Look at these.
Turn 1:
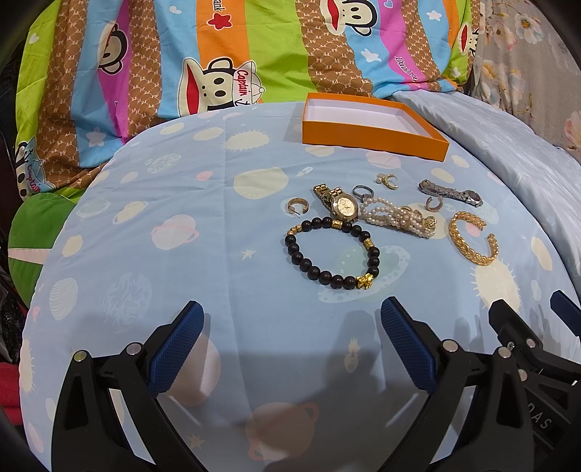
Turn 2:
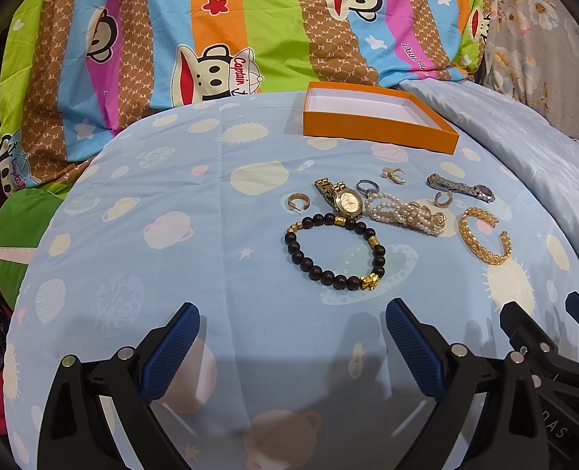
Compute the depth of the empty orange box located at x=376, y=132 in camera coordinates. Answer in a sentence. Measured from the camera, the empty orange box located at x=376, y=132 is 251 mm away.
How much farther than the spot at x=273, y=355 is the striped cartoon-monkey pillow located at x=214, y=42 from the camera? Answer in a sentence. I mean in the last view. The additional distance from the camera to the striped cartoon-monkey pillow located at x=214, y=42, beyond the spot at x=273, y=355, is 281 mm.
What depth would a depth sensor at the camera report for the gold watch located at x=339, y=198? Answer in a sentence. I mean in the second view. The camera is separated from the gold watch located at x=339, y=198 by 171 mm.
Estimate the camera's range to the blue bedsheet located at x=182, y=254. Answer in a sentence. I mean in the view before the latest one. The distance from the camera to the blue bedsheet located at x=182, y=254 is 157 mm.
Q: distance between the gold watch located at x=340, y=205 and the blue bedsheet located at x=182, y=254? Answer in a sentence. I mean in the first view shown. The segment joining the gold watch located at x=340, y=205 and the blue bedsheet located at x=182, y=254 has a length of 128 mm.
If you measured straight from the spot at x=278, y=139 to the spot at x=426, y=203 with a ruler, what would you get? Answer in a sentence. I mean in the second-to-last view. distance from the spot at x=278, y=139 to the spot at x=426, y=203 is roughly 199 mm
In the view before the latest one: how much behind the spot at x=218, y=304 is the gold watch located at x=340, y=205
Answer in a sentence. From the camera, the gold watch located at x=340, y=205 is more distant than the spot at x=218, y=304 by 41 mm.
